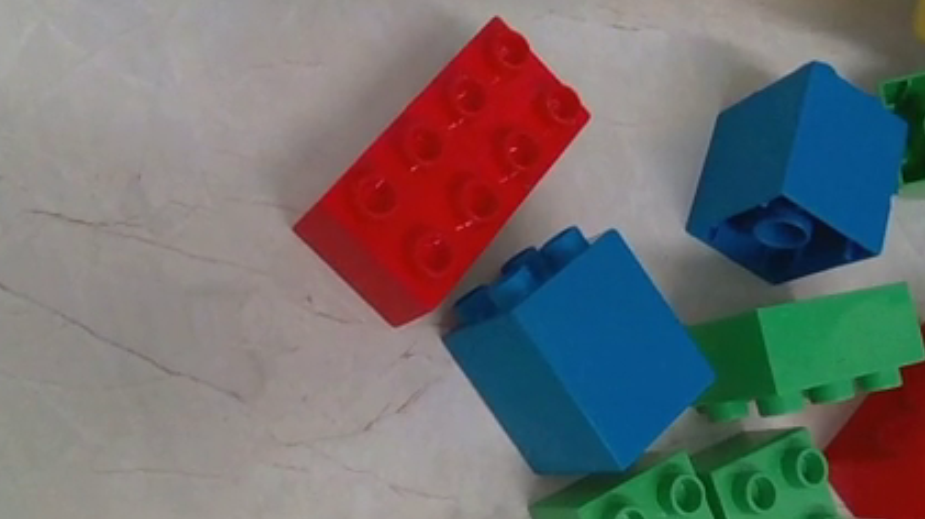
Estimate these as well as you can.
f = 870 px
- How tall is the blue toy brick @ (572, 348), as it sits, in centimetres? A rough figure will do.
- roughly 3 cm
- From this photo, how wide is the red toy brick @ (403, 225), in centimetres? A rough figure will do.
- roughly 3 cm
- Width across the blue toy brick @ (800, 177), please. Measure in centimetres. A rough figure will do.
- roughly 4 cm
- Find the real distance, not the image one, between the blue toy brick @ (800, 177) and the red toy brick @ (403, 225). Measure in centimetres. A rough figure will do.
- roughly 10 cm
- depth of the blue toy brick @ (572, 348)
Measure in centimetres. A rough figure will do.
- roughly 17 cm
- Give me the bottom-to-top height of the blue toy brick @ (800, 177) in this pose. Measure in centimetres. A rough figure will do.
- roughly 3 cm
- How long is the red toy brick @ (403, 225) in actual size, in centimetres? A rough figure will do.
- roughly 7 cm
